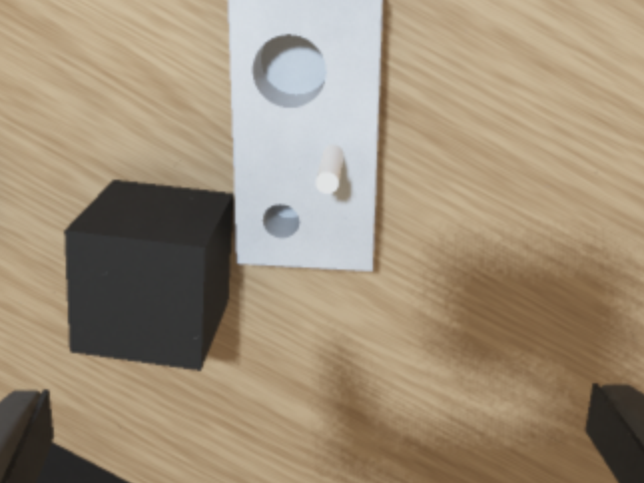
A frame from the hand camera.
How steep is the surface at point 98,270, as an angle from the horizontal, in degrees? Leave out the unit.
0
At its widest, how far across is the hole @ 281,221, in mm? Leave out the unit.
15
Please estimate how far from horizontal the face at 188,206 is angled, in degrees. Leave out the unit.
90
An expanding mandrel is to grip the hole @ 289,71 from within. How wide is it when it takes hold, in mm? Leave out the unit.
28
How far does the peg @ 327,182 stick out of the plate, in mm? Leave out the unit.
31
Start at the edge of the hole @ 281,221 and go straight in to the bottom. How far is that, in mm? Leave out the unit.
21
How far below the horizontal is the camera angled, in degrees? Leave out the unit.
64
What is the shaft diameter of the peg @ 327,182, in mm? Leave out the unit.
8
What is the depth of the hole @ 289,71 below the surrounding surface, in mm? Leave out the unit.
21
